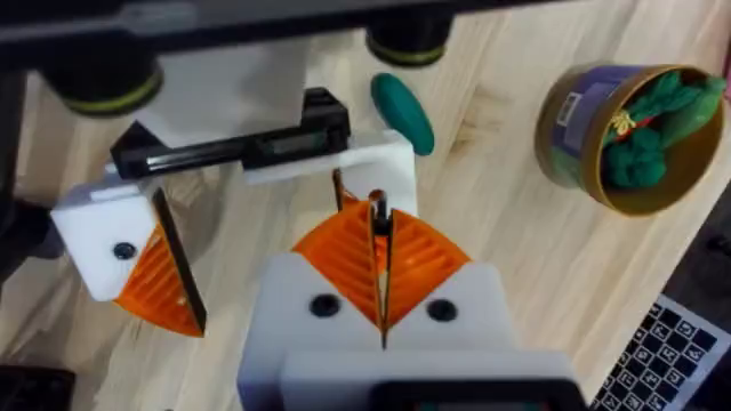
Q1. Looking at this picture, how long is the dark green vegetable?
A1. 89 millimeters

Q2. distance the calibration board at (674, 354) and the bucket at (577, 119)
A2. 1385 millimeters

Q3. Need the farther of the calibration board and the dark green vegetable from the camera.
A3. the calibration board

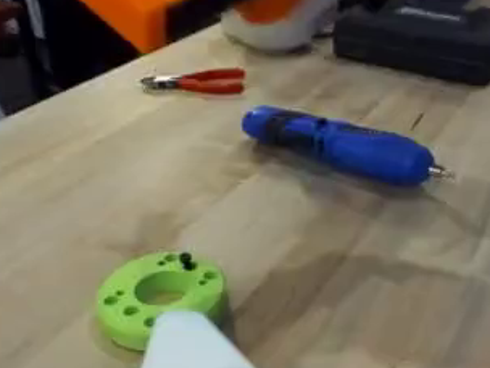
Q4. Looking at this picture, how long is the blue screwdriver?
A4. 220 millimeters

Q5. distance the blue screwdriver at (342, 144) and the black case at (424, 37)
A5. 295 millimeters

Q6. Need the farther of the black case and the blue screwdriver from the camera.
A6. the black case

